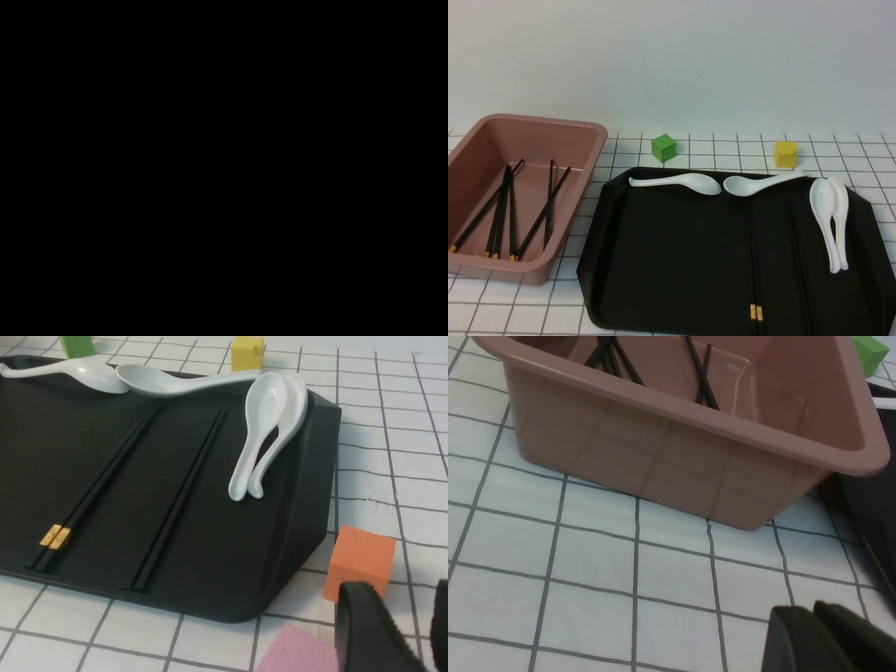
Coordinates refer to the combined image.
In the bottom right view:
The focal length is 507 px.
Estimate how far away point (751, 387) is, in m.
0.47
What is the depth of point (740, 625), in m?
0.28
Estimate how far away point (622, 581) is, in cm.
27.7
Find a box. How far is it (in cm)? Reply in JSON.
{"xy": [677, 449], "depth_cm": 27.7}
